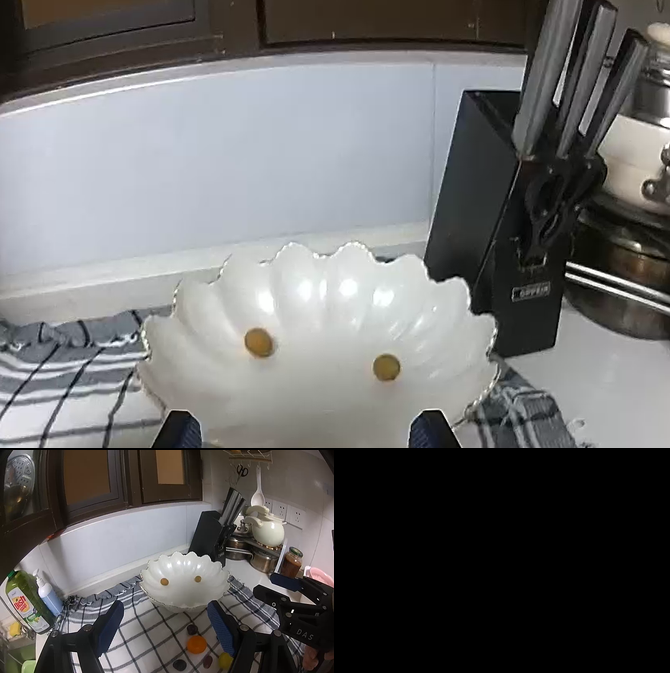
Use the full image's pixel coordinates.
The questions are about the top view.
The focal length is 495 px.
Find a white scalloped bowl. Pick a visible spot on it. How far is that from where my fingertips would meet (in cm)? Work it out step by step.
Where the fingertips would meet: pixel (309, 424), depth: about 12.9 cm
White scalloped bowl: pixel (322, 290), depth: about 49.6 cm
Forward = object depth - fingertip depth = 49.6 - 12.9 = 36.7 cm
Right of the fingertips: about 1.7 cm
Down from the fingertips: about -3.4 cm
Distance = sqrt(forward^2 + right^2 + down^2) = sqrt(36.7^2 + 1.7^2 + (-3.4)^2) = 36.9 cm
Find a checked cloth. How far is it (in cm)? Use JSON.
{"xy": [34, 395], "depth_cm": 42.6}
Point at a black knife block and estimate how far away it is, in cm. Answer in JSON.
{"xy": [523, 234], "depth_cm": 38.7}
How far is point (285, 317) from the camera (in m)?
0.488
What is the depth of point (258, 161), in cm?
50.3
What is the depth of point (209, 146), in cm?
48.6
